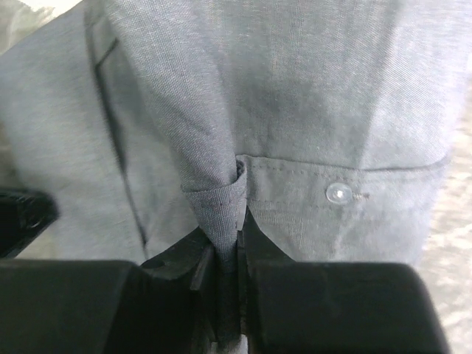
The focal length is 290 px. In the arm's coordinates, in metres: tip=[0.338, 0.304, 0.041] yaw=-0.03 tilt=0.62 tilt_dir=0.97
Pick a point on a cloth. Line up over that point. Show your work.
Cloth: at (161, 116)
Spot straight below the gripper: (223, 200)
Error right in the picture ≈ -0.030 m
Error up in the picture ≈ 0.051 m
Picture right, in the arm's axes = (cos(yaw), sin(yaw)) = (cos(-0.03), sin(-0.03)) = (1.000, -0.030)
Picture up, in the arm's axes = (-sin(yaw), cos(yaw)) = (0.030, 1.000)
Move = error right × picture right + error up × picture up = -0.030 × (1.000, -0.030) + 0.051 × (0.030, 1.000) = (-0.028, 0.052) m
Target = tip + move = (0.338, 0.304) + (-0.028, 0.052) = (0.310, 0.356) m
Length of the move = √((-0.028)² + 0.052²) = 0.059 m
Lined up already (within 0.02 m)? 0.059 ≥ 0.02, so no
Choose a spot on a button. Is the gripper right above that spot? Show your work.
Button: at (338, 192)
Spot straight below the gripper: (223, 200)
Error right in the picture ≈ 0.074 m
Error up in the picture ≈ -0.005 m, ignoring height (the point only appears above the landing spot because of the viewpoint)
Picture right, in the arm's axes = (cos(yaw), sin(yaw)) = (cos(-0.03), sin(-0.03)) = (1.000, -0.030)
Picture up, in the arm's axes = (-sin(yaw), cos(yaw)) = (0.030, 1.000)
Move = error right × picture right + error up × picture up = 0.074 × (1.000, -0.030) + (-0.005) × (0.030, 1.000) = (0.074, -0.007) m
Target = tip + move = (0.338, 0.304) + (0.074, -0.007) = (0.412, 0.297) m
Length of the move = √(0.074² + (-0.007)²) = 0.074 m
Lined up (within 0.02 m)? 0.074 ≥ 0.02, so no
